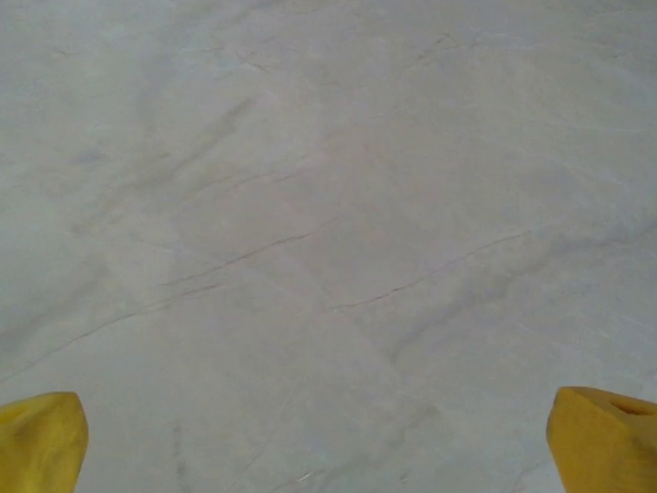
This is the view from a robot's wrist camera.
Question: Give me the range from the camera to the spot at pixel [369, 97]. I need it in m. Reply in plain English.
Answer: The spot at pixel [369, 97] is at a depth of 0.211 m.

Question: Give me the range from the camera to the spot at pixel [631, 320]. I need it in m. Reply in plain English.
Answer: The spot at pixel [631, 320] is at a depth of 0.182 m.

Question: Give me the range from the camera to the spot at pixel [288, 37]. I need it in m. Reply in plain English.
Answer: The spot at pixel [288, 37] is at a depth of 0.221 m.

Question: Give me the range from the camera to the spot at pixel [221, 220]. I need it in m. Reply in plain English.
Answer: The spot at pixel [221, 220] is at a depth of 0.190 m.

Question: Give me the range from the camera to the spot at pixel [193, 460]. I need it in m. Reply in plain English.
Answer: The spot at pixel [193, 460] is at a depth of 0.161 m.

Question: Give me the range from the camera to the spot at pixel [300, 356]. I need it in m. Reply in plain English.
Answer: The spot at pixel [300, 356] is at a depth of 0.174 m.

